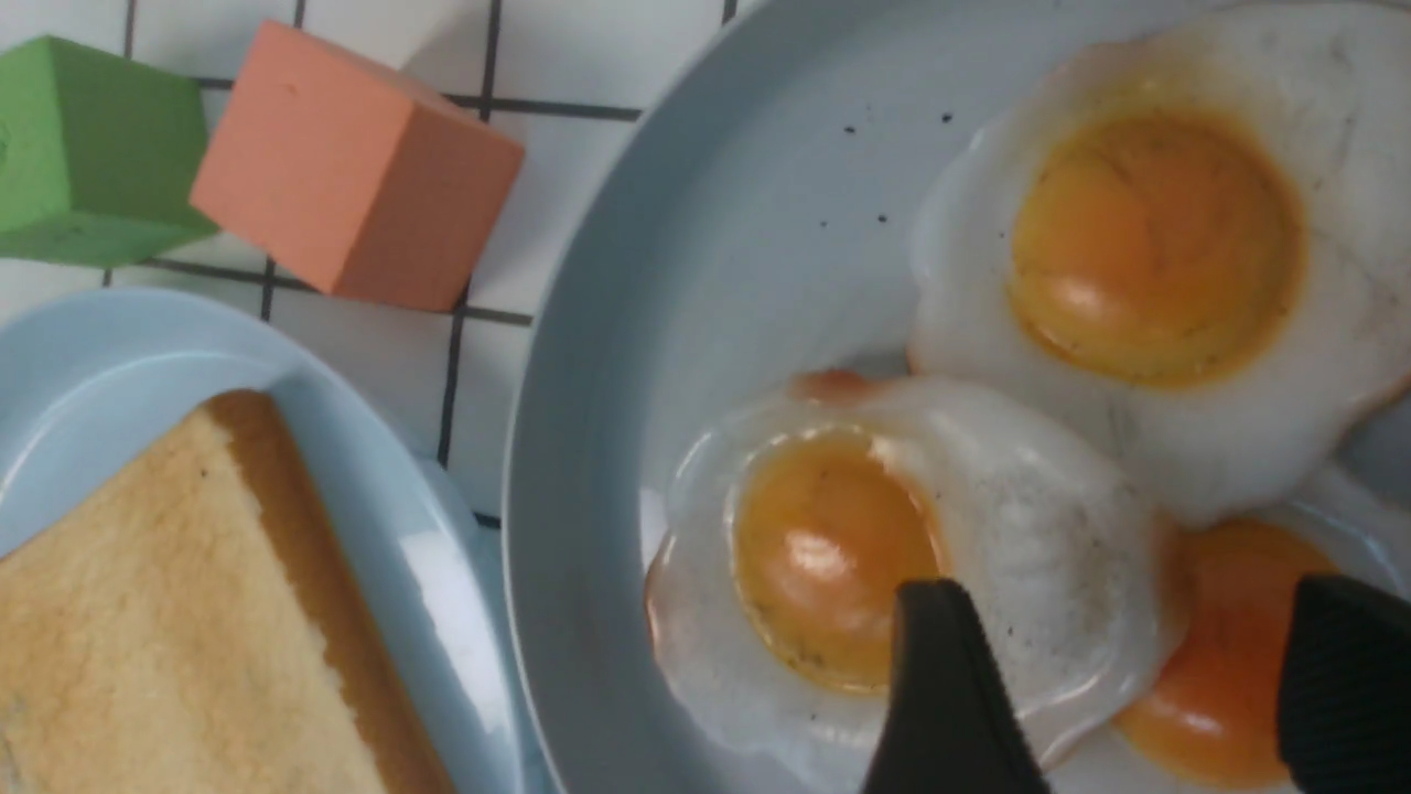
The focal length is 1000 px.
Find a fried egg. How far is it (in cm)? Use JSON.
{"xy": [860, 486], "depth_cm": 16.0}
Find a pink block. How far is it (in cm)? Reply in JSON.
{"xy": [355, 178], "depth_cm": 17.4}
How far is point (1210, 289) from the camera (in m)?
0.144
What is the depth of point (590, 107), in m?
0.195
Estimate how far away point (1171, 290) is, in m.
0.145
